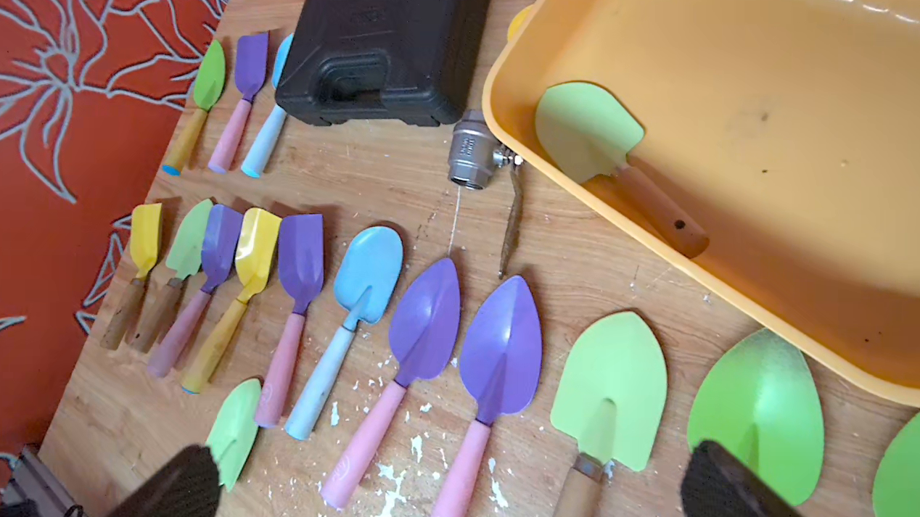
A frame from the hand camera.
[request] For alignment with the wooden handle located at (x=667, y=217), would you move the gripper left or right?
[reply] right
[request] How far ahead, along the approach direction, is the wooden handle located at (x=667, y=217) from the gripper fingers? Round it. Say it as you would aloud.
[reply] twenty-five centimetres
